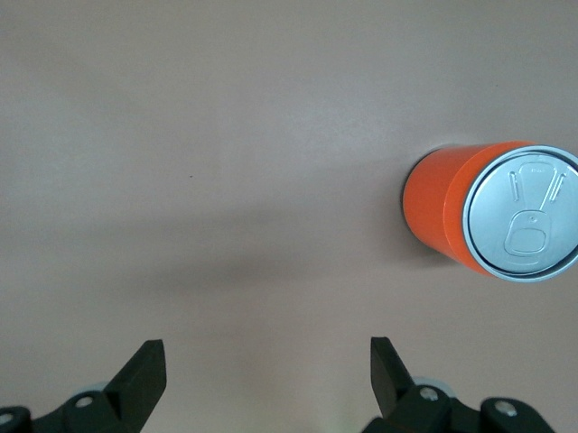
> Which way is the orange canister @ (494, 207) from the fingertips, left or right, and how far?
A: right 25 cm
B: left 25 cm
A: right 25 cm
> Please report the up or down distance, in the wrist camera image, between the gripper's pointing line and the orange canister @ (494, 207).
A: up 4 cm
B: down 4 cm
A: up 4 cm
> how far do the fingers have to go forward to get to the orange canister @ (494, 207)
A: 25 cm
B: 12 cm
C: 18 cm
D: 9 cm
A: 25 cm
